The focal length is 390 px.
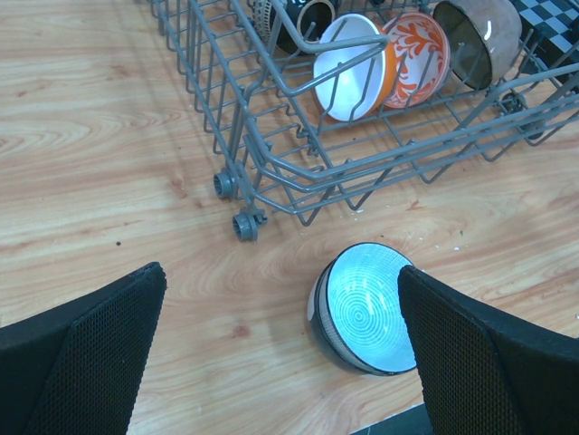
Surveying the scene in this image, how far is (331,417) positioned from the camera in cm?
35.3

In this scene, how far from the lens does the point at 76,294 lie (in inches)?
13.84

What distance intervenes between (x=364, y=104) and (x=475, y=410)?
39.9cm

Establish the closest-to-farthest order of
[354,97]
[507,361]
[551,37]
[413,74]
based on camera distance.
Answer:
[507,361] < [354,97] < [413,74] < [551,37]

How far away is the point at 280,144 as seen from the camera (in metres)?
0.482

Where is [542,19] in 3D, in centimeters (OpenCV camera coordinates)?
(45.1, -35.2, 70.1)

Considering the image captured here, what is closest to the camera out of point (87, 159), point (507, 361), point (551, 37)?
point (507, 361)

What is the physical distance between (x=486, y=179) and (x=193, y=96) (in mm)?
405

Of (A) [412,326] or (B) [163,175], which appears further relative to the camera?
(B) [163,175]

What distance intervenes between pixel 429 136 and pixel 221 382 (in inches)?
16.45

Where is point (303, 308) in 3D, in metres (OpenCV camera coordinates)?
(0.014, 0.092, 0.395)

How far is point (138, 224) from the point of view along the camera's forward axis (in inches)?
15.56

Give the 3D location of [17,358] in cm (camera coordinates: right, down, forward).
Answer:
(-4.8, 2.5, 6.7)

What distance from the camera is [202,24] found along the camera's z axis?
344 millimetres

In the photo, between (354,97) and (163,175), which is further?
(354,97)

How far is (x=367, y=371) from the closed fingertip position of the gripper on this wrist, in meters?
0.205

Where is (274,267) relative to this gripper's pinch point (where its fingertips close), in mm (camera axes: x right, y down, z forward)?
(-12, 32, 259)

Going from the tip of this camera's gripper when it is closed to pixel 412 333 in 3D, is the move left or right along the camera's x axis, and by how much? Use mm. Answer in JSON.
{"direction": "right", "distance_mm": 46}

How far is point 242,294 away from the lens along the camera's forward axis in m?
0.387

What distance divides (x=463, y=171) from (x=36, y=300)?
1.704ft

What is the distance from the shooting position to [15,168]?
0.393 m

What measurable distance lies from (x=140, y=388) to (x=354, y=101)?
0.371 metres

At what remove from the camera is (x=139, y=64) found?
0.492 meters

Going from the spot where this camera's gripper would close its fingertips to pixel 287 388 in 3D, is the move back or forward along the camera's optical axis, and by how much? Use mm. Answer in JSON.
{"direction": "forward", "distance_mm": 207}

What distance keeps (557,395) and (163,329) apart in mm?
340

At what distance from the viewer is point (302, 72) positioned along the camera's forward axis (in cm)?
54.4

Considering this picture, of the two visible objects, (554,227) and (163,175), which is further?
(554,227)
